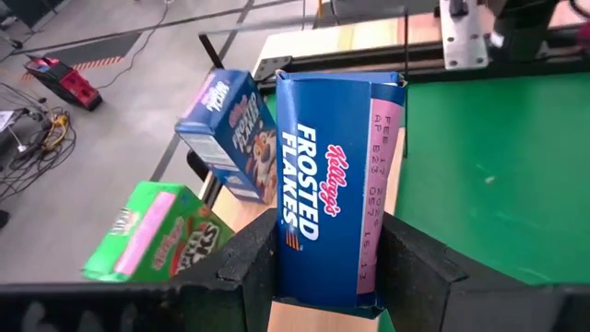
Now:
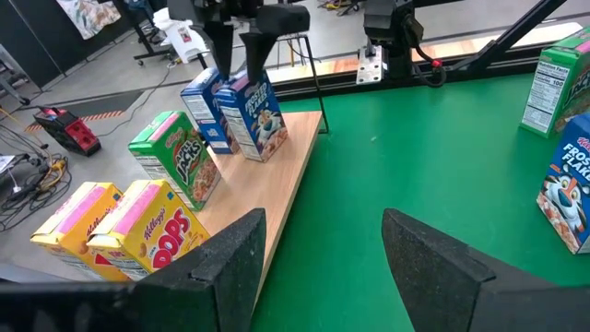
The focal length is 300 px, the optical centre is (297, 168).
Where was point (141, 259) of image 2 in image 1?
out of view
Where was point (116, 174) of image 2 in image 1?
[124, 132]
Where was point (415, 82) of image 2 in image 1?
[545, 69]
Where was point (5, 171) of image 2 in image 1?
[6, 129]
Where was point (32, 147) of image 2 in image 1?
[30, 101]
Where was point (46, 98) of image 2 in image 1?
[39, 40]
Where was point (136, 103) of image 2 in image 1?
[136, 47]
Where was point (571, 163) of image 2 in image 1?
out of view
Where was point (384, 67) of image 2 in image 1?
[496, 42]
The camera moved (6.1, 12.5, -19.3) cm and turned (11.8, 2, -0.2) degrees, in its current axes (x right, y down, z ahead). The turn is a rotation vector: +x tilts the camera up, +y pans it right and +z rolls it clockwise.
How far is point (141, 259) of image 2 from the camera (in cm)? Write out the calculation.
Match in image 1: out of view, so can't triangulate
Estimated depth ≈ 25.4 cm
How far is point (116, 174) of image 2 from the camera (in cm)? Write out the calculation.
Match in image 1: (124, 132)
Lens distortion: small
Corrected for the turn = (124, 132) rotated by (-11.8, -2, 0.2) degrees = (110, 193)
Parallax in y = 193 - 174 = 19 px
Pixels from centre = 193 - 168 = 25 px
Depth = (focal length * move down - pixels from centre * move ahead) / parallax = (300 * 12.5 - 25 * (-19.3)) / 19 = (3750 - (-482.5)) / 19 = 4232.5 / 19 = 222.8 cm
